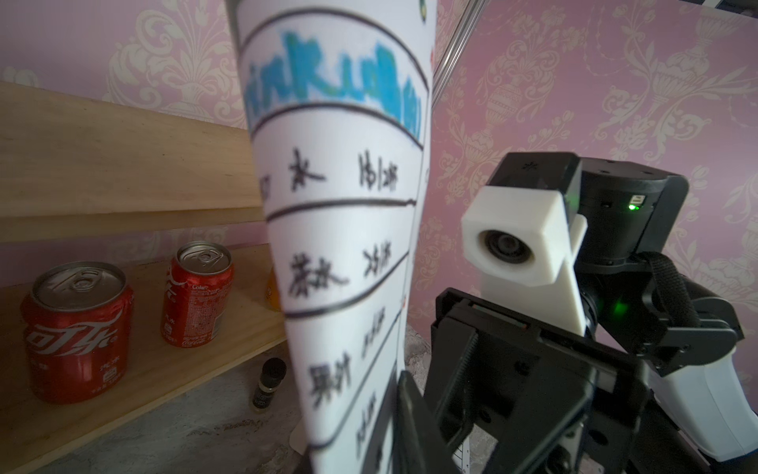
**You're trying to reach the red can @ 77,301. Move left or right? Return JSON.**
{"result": "left"}

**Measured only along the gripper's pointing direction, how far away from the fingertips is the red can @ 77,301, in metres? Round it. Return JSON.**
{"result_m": 0.10}

